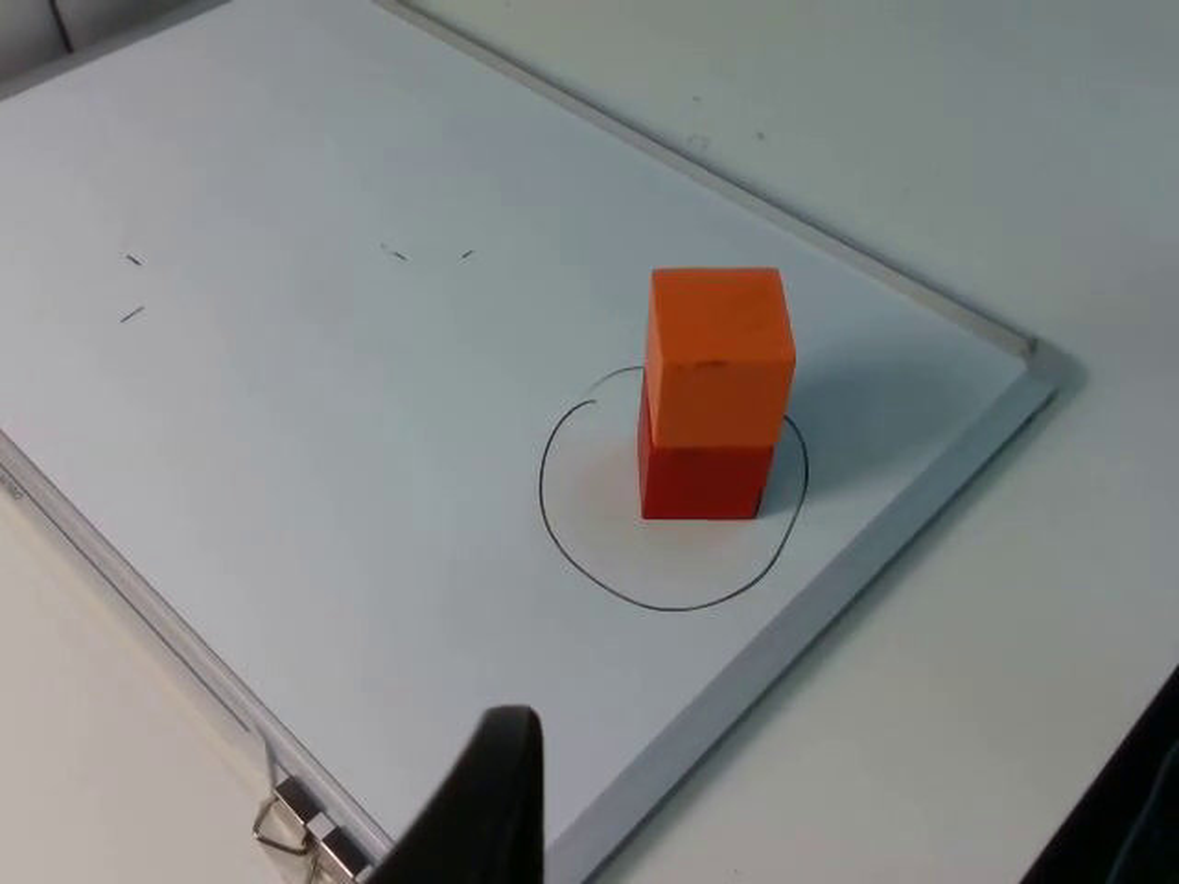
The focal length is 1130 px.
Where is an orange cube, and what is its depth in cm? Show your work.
Pixel: (719, 326)
Edge pixels: (720, 269), (720, 446)
Size in pixels = 446 − 269 = 177 px
Real size ≈ 6.9 cm
Distance from the camera = focal length × real size / size in pixels = 1130 × 6.9 / 177 = 44.1 cm
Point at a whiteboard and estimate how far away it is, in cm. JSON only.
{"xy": [325, 271], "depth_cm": 59.3}
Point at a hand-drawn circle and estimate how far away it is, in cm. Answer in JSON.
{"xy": [726, 593], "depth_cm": 46.5}
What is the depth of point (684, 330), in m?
0.419
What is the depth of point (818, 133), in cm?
68.7
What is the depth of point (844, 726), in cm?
43.1
